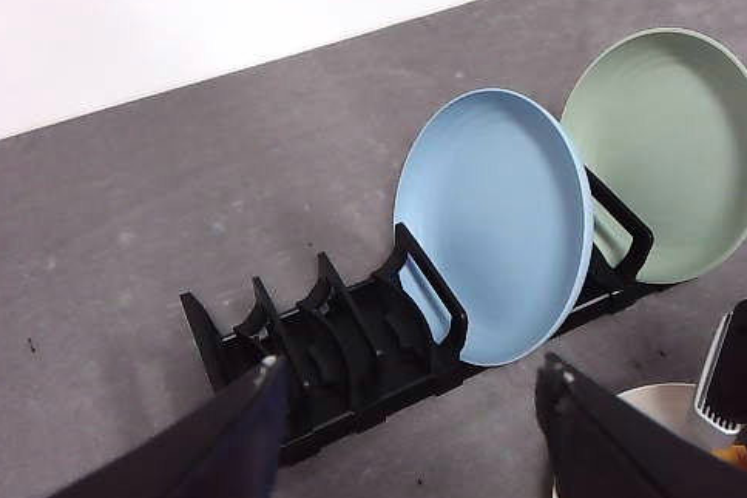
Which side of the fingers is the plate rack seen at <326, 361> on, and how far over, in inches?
left: 2.6 in

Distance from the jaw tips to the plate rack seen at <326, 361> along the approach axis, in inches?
13.9 in

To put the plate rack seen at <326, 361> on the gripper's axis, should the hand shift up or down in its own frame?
down

